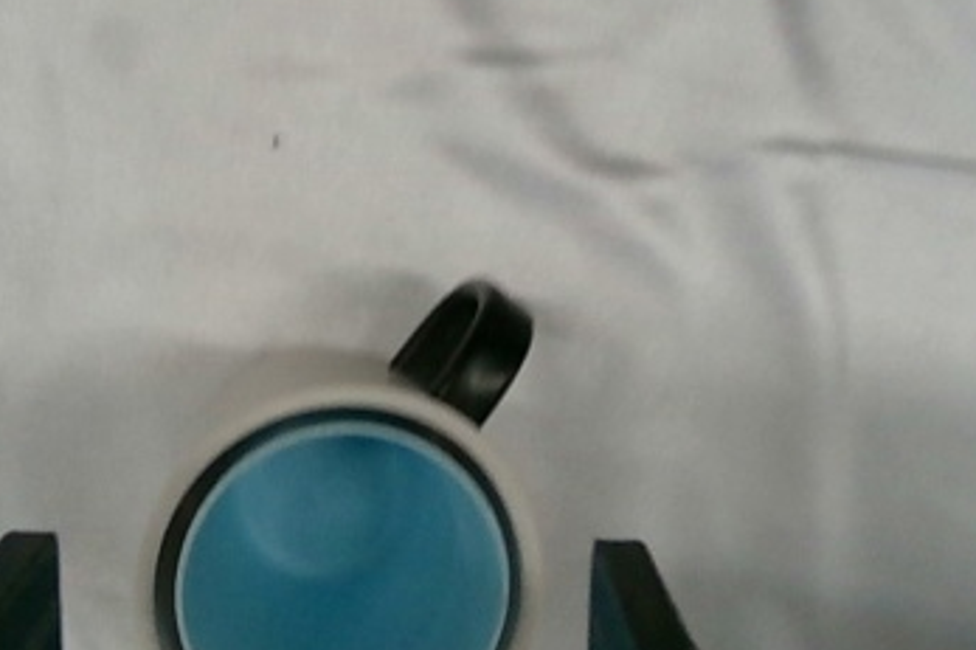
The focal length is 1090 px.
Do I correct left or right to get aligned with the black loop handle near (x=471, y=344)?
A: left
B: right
B
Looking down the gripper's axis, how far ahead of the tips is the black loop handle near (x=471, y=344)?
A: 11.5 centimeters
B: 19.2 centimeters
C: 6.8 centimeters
A
